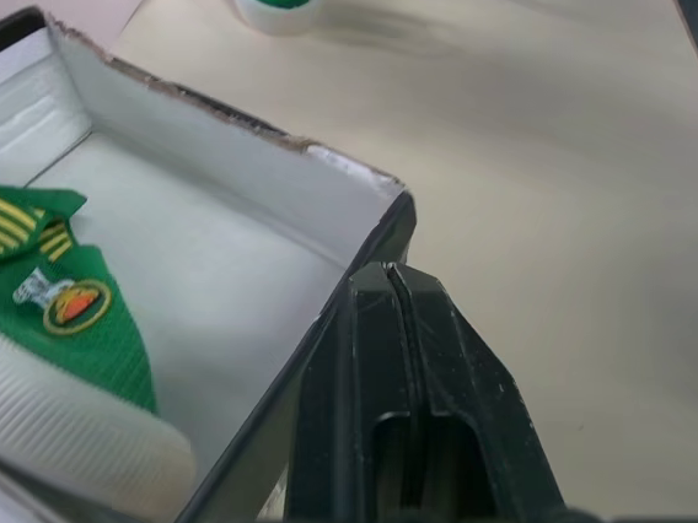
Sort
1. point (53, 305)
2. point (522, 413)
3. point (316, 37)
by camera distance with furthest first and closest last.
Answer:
point (316, 37) > point (53, 305) > point (522, 413)

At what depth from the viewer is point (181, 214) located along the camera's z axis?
0.195 meters

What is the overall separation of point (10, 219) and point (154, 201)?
0.050 metres

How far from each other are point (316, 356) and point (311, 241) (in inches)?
5.07

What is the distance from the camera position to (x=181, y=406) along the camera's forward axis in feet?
0.525

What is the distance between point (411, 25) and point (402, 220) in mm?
220

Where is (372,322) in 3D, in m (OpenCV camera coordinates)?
(0.003, 0.009, 0.070)

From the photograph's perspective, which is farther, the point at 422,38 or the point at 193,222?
the point at 422,38

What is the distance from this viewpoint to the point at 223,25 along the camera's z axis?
0.913 ft

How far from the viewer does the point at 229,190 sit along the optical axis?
200 millimetres

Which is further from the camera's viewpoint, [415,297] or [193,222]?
[193,222]

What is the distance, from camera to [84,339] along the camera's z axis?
0.152m

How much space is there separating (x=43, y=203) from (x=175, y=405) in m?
0.087

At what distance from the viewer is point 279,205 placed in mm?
188

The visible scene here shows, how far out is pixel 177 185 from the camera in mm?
202

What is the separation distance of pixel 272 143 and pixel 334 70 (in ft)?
0.447

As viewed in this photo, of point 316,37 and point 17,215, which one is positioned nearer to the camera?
point 17,215

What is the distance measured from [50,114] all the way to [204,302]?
0.107m

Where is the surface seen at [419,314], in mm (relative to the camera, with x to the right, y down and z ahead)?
(10, 8, 72)

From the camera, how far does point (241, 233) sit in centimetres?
19.2

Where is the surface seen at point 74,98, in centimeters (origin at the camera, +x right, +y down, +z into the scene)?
(-11.7, -6.9, 20.3)

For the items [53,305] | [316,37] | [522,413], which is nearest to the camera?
[522,413]

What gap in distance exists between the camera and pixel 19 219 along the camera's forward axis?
16.8cm
